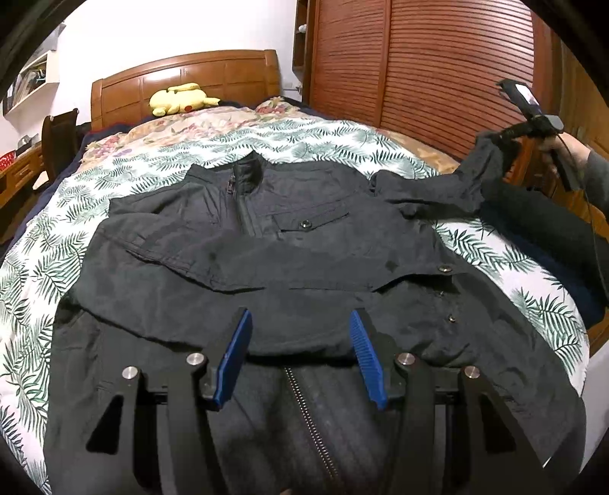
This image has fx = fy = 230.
Which is closest to the camera between the dark grey zip-front jacket @ (289, 244) and the yellow plush toy @ (179, 98)? Answer: dark grey zip-front jacket
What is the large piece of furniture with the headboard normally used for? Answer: Sleeping and resting
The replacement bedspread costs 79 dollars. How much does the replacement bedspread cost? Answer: 79 dollars
What depth does the camera see the point at (455, 315) at in centimeters? Roughly is fine. Answer: 19
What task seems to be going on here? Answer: Someone seems to be using grippers to handle or fold a garment laid out in front of them.
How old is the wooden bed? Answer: The photo can't show how old the bed is.
